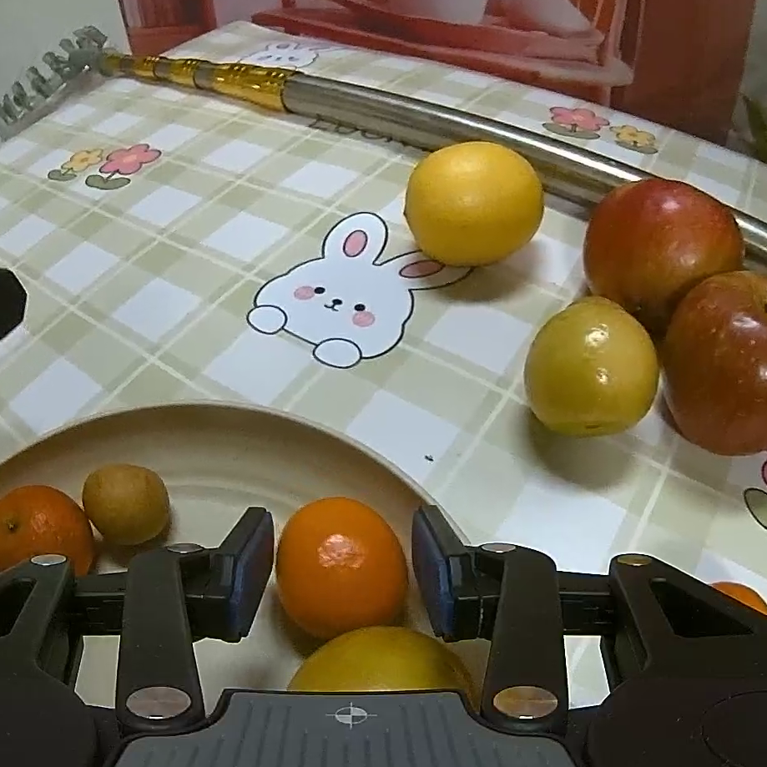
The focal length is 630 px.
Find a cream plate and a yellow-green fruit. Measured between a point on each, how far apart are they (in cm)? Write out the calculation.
Cream plate: at (204, 427), depth ≈ 20.1 cm
Yellow-green fruit: at (588, 366), depth ≈ 18.6 cm
Gap in the image plane ≈ 12.4 cm
Depth gap = 20.1 − 18.6 = 1.5 cm
Distance = √(gap in the image plane² + depth gap²) = √(12.4² + 1.5²) = 12.5 cm
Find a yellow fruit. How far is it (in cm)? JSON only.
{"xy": [380, 660], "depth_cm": 12.2}
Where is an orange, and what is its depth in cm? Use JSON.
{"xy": [343, 562], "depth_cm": 13.7}
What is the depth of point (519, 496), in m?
0.201
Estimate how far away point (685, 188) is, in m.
0.216
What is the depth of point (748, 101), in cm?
47.5
